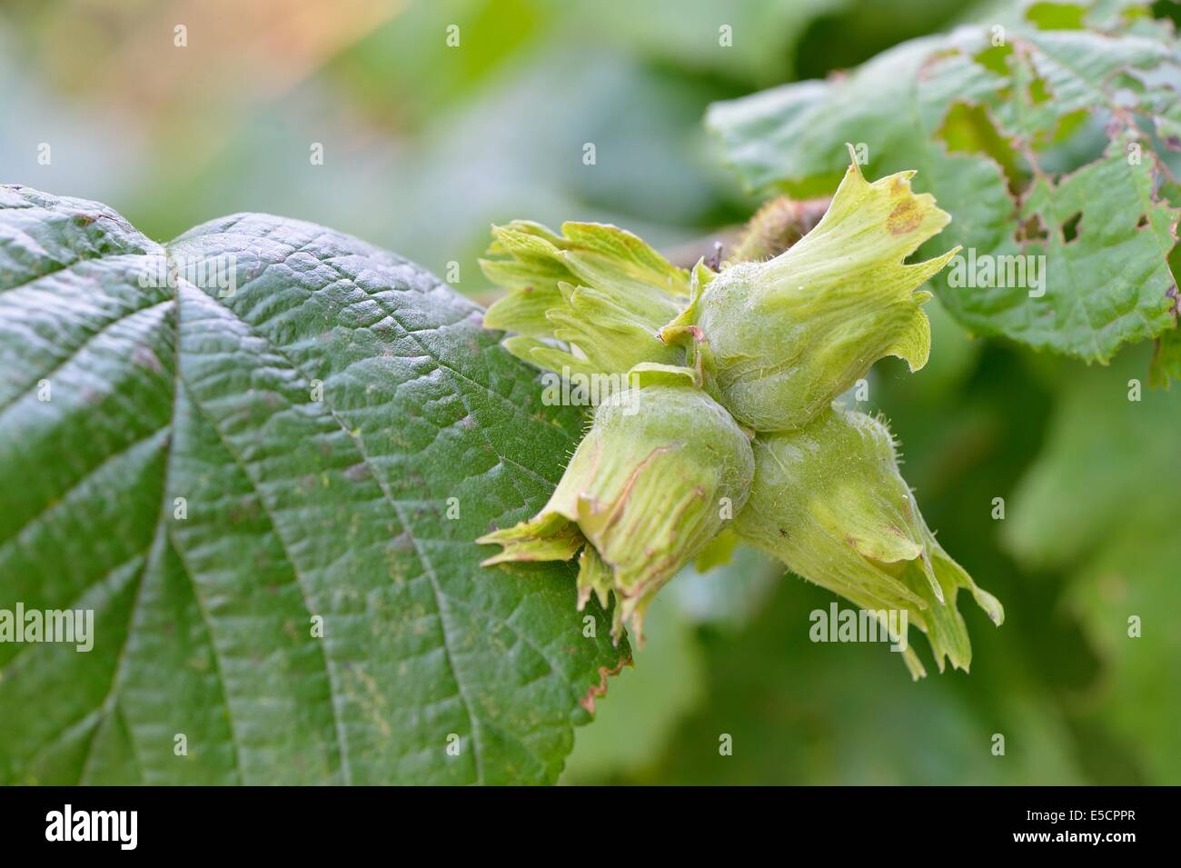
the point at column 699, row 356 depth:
0.198 meters
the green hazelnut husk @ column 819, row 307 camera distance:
0.196 meters
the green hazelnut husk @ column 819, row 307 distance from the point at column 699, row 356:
0.016 meters
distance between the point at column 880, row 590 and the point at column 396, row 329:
0.070 meters
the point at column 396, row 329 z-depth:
0.211 meters
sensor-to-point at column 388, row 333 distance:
0.210 meters
